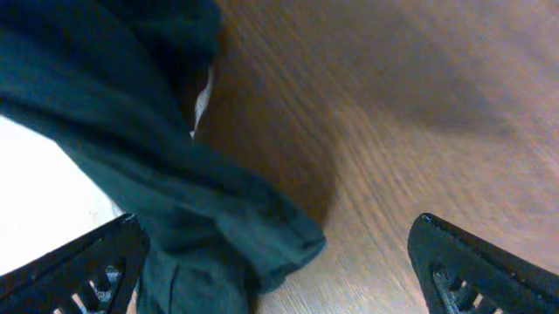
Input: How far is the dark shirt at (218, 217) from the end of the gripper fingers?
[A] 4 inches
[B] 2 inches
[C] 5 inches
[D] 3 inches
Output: A
